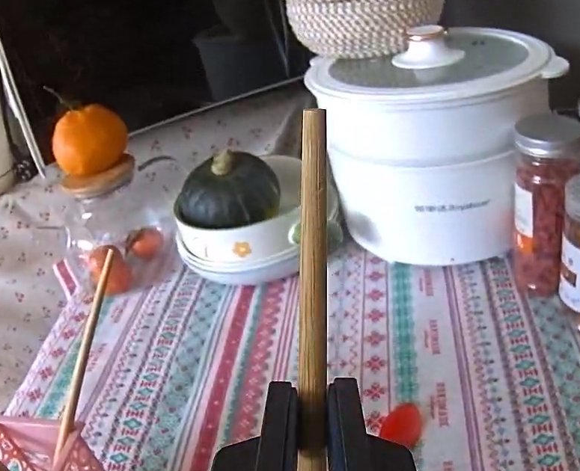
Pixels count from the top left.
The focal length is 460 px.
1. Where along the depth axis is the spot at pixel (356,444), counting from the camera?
9.5 centimetres.
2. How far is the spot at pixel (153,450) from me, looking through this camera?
39.9 centimetres.
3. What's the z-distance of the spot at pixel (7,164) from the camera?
71.8 centimetres.
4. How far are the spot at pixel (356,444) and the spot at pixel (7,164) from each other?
76.3 centimetres.
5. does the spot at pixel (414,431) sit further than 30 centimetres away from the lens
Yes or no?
Yes.
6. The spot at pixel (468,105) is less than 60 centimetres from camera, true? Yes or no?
Yes.
